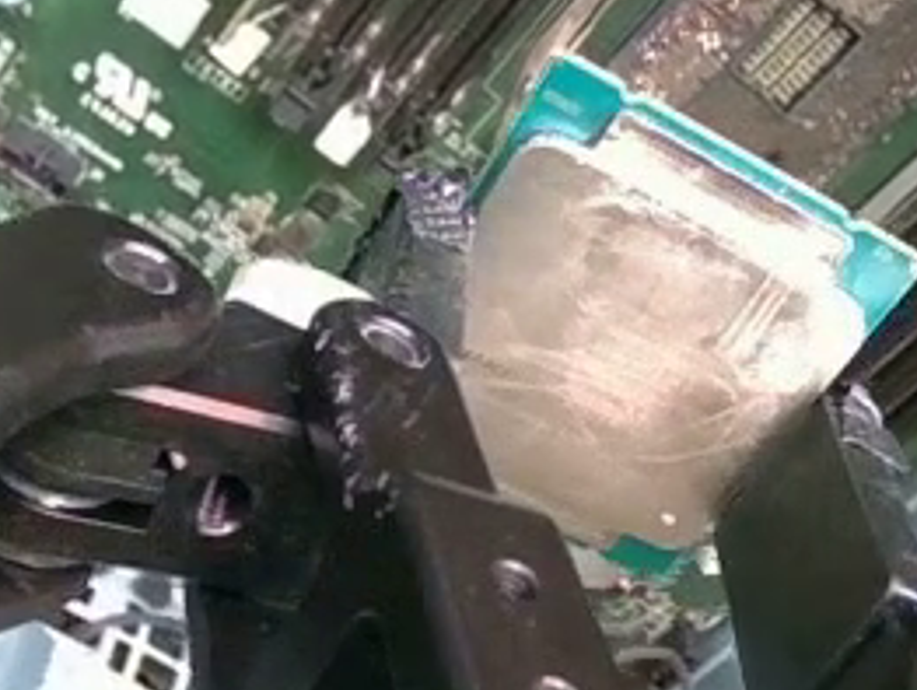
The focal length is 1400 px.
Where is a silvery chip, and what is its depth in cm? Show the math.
Pixel: (649, 341)
Endpoints: (475, 235), (783, 415)
Span in pixels = √((783 − 475)² + (415 − 235)²) = 357 px
Actual span ≈ 3.9 cm
Depth = focal length × actual span ÷ span in pixels = 1400 × 3.9 ÷ 357 = 15.3 cm
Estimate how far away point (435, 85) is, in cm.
26.0
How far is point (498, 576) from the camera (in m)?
0.09
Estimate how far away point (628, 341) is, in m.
0.14
